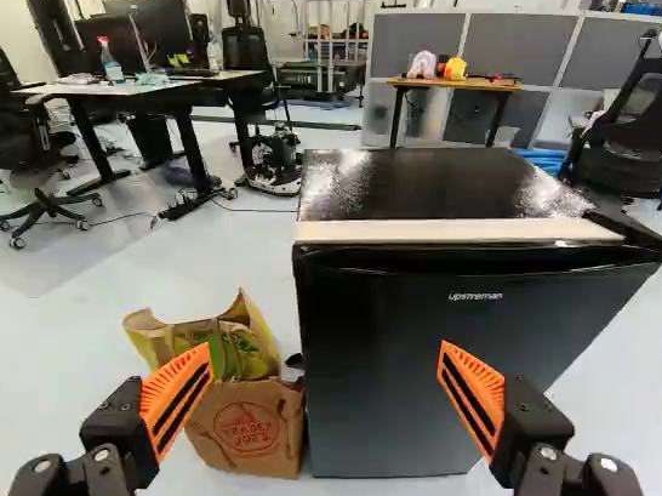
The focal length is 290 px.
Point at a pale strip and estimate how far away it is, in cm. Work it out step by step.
Position in the image: (456, 231)
Edges: (295, 232), (609, 229)
Size in pixels = √((609 − 295)² + (232 − 229)²) = 314 px
Real size ≈ 41.1 cm
Depth = focal length × real size / size in pixels = 290 × 41.1 / 314 = 38.0 cm
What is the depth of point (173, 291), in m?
1.427
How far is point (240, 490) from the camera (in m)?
0.797
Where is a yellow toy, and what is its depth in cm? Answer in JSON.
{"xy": [456, 68], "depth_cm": 219.8}
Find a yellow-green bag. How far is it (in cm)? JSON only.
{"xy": [184, 337], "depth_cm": 95.4}
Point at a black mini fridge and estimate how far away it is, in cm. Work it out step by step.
Position in the image: (420, 337)
Edges: (298, 311), (617, 311)
Size in pixels = 617 − 298 = 319 px
Real size ≈ 44.2 cm
Depth = focal length × real size / size in pixels = 290 × 44.2 / 319 = 40.2 cm
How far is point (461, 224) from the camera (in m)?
0.374
